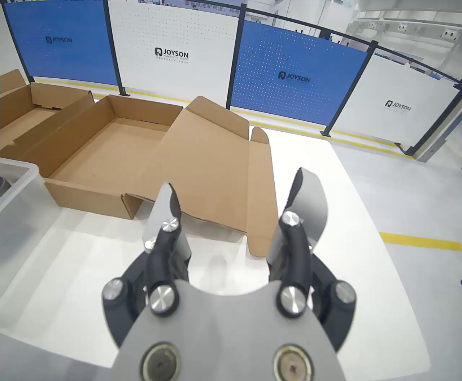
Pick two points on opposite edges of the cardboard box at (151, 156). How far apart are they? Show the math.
Actual size ≈ 48.1 cm
Endpoints: (53, 131), (274, 188)
Apparent size = sqrt((274 - 53)^2 + (188 - 131)^2) = 228 px
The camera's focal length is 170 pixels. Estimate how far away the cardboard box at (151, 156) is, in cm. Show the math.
Distance from the camera = focal length * actual size / apparent size = 170 * 48.1 / 228 = 35.9 cm
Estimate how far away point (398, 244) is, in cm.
127.6
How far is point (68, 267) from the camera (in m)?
0.23
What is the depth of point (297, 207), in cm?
9.1
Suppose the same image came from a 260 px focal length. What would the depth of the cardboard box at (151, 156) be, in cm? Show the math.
Distance from the camera = focal length * actual size / apparent size = 260 * 48.1 / 228 = 54.9 cm
